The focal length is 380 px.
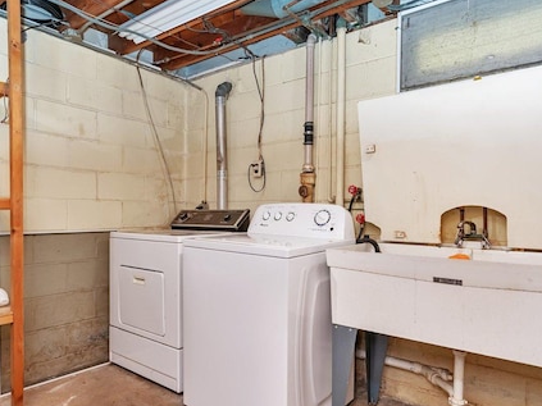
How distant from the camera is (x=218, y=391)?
1.78 m

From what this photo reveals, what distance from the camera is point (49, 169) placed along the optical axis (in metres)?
2.22

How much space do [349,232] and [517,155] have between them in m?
0.83

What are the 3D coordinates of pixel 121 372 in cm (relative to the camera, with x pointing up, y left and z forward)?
(-107, 95, 235)

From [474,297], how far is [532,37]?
124cm

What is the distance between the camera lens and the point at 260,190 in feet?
8.78

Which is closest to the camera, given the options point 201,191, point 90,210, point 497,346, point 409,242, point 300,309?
point 497,346

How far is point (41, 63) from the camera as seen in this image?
2188mm

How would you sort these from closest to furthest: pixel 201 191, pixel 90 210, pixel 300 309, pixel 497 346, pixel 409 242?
pixel 497 346 < pixel 300 309 < pixel 409 242 < pixel 90 210 < pixel 201 191

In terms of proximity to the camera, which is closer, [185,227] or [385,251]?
[385,251]

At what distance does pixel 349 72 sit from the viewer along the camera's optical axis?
2280 millimetres

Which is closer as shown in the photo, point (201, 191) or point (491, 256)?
point (491, 256)

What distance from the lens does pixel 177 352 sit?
2.05 metres

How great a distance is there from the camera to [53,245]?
223 cm

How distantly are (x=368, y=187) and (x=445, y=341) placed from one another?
904 mm

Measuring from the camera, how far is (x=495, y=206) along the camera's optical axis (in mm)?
1779

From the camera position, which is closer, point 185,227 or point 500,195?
point 500,195

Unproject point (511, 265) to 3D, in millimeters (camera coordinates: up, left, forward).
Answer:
(-209, -795, 1285)

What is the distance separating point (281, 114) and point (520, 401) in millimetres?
2026

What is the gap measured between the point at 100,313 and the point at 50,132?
119 cm

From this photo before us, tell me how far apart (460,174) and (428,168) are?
0.15m

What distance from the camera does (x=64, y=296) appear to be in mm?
2276

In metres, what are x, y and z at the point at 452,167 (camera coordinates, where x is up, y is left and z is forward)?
(0.17, -0.87, 1.87)
